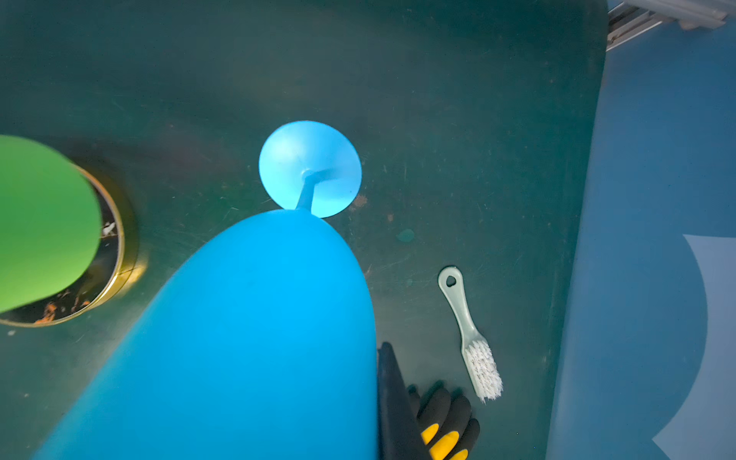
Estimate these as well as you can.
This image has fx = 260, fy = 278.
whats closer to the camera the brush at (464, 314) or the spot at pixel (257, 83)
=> the spot at pixel (257, 83)
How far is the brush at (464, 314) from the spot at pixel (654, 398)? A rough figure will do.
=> 0.22 metres
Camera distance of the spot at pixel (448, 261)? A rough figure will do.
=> 0.32 metres
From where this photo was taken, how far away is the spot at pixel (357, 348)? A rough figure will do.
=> 0.07 metres
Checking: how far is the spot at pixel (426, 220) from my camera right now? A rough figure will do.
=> 0.31 metres
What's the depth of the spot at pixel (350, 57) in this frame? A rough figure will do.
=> 0.29 metres
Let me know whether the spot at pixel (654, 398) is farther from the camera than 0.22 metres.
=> yes
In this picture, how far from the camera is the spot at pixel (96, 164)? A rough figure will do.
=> 0.26 metres
